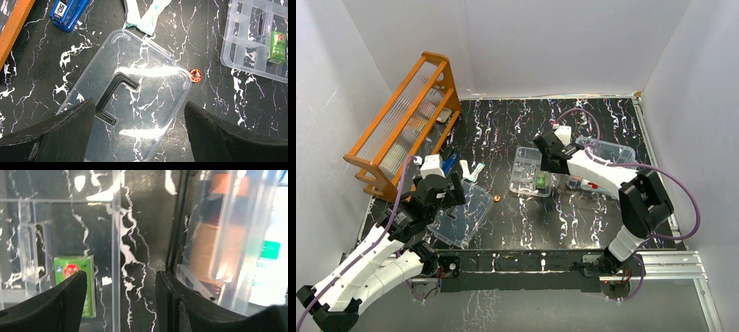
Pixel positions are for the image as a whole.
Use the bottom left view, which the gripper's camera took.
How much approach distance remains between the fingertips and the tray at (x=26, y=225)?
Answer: About 7.1 cm, forward only.
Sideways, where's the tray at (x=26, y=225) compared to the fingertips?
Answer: 9.3 cm to the left, roughly.
